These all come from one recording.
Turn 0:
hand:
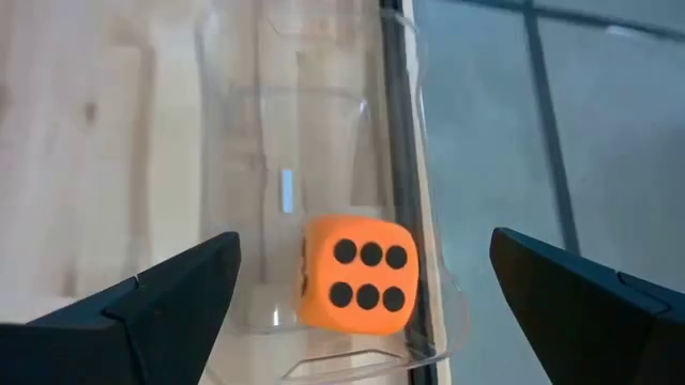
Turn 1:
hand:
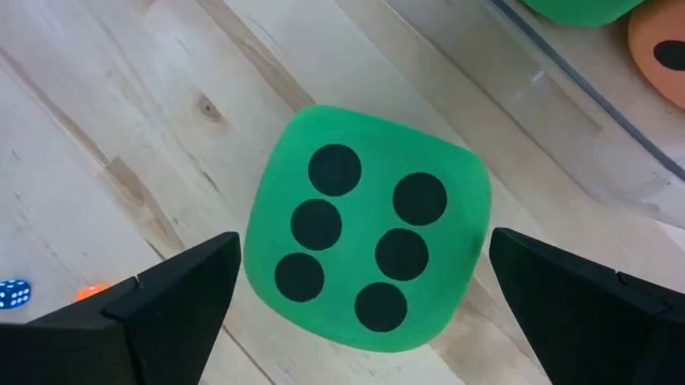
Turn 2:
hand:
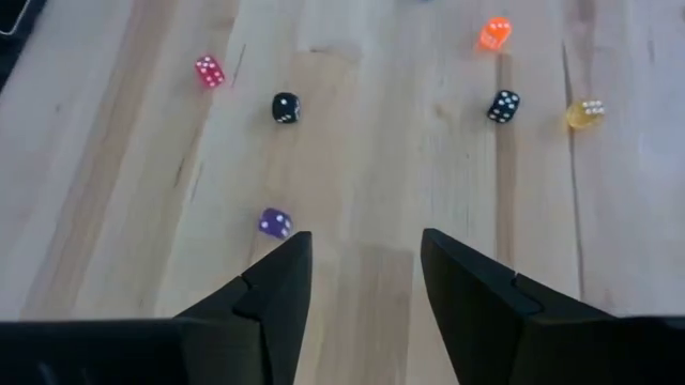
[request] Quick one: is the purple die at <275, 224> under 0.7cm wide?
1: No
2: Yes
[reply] 1
